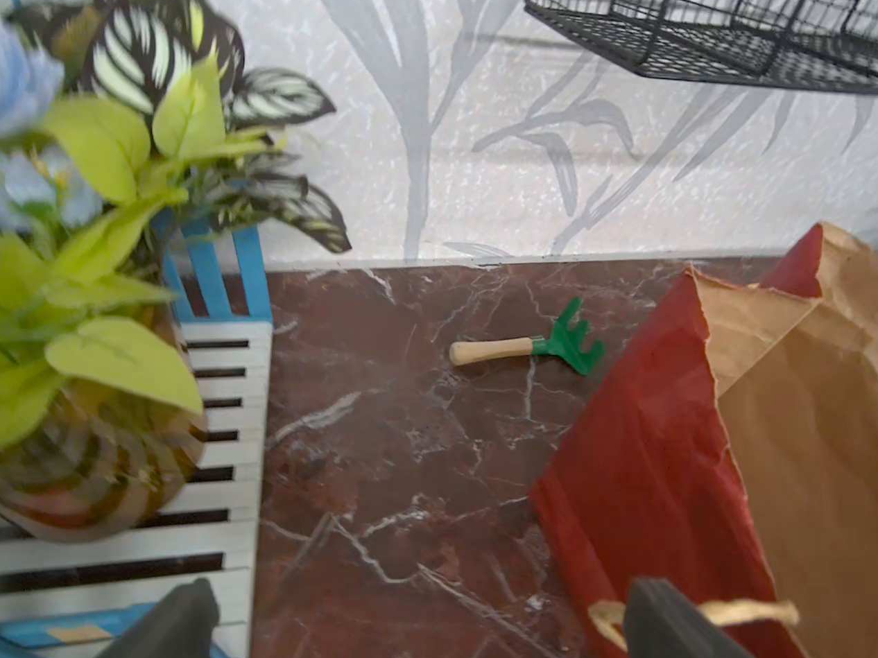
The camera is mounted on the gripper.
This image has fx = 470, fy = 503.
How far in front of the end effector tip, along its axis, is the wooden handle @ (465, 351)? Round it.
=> About 35 cm.
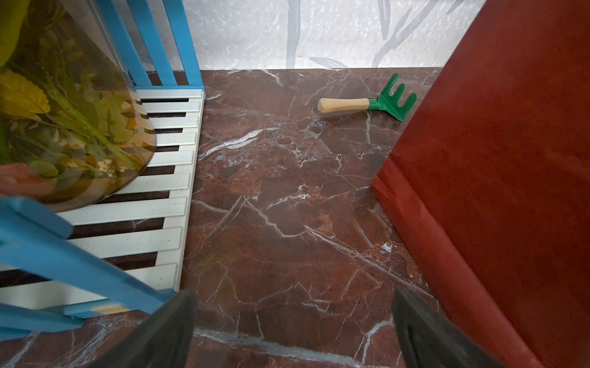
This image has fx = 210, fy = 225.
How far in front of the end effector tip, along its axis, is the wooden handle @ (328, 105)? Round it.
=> About 28 cm.
